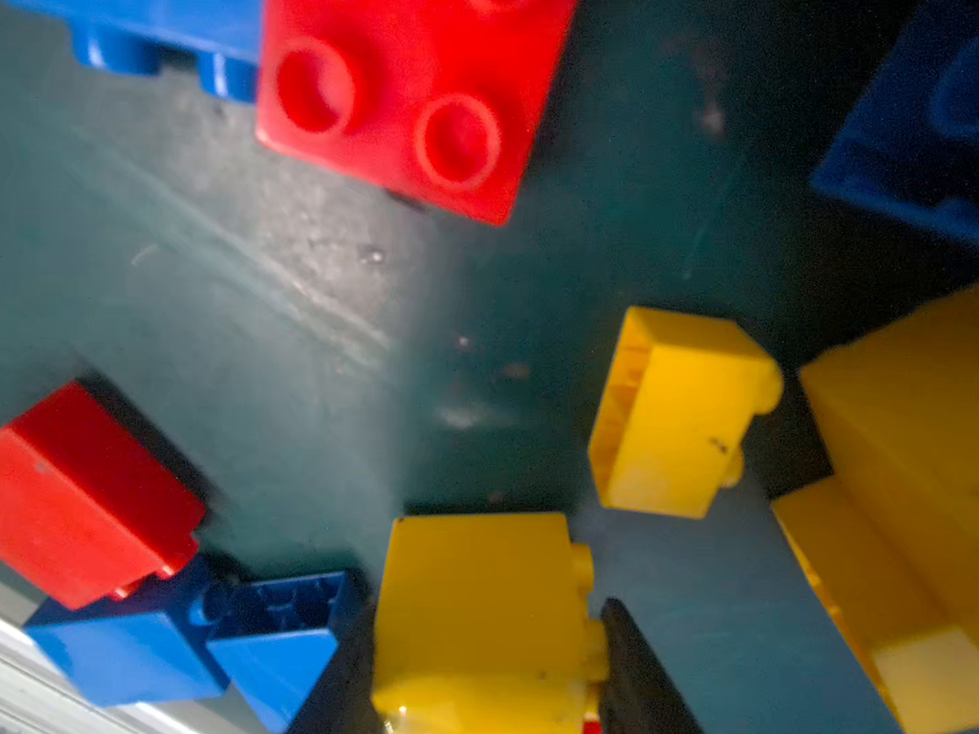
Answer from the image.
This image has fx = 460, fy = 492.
1. Rebuilding this photo as paper cutout layers, should the larger blue brick at pixel <273, 641> be placed in front of the stored blue brick at pixel <210, 24>?
no
2. Which side of the yellow brick at pixel <694, 378>, right or left as the camera sees it, would you poke so that it slides closer to the larger blue brick at pixel <273, 641>?
right
3. If a scanner moves across this frame right to left, which of the yellow brick at pixel <694, 378> or the stored blue brick at pixel <210, 24> gets scanned earlier?
the yellow brick
